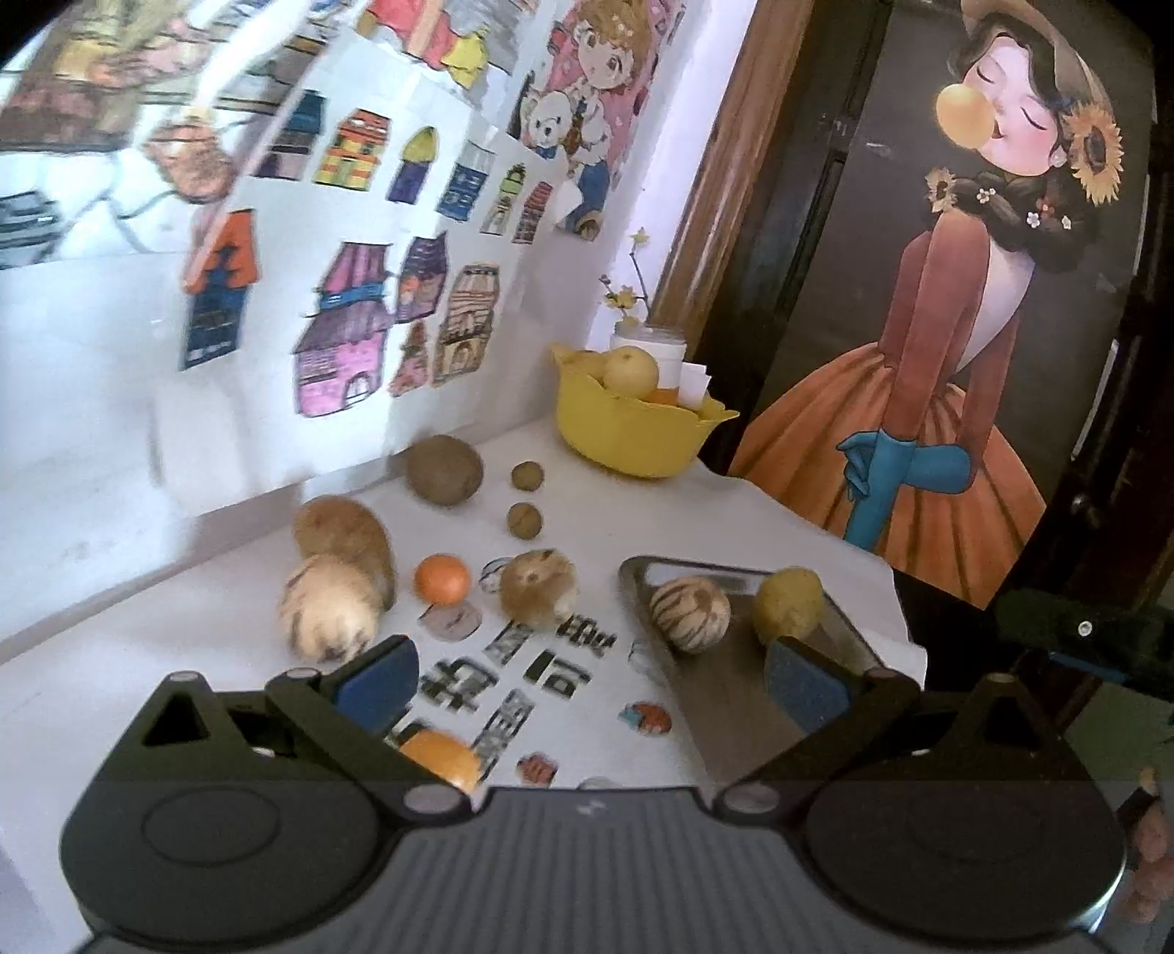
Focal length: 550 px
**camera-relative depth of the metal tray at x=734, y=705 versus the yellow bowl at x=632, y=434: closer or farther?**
closer

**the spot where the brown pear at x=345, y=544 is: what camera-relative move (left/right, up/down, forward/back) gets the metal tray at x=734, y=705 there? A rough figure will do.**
left: 22 cm, up: 10 cm, back: 5 cm

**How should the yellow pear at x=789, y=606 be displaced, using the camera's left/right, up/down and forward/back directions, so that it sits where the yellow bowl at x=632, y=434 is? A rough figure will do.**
left: 10 cm, up: 15 cm, forward: 18 cm

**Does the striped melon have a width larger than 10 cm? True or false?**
false

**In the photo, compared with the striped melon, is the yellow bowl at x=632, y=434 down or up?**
up

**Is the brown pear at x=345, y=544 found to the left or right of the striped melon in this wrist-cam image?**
left

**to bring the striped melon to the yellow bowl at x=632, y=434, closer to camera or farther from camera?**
farther

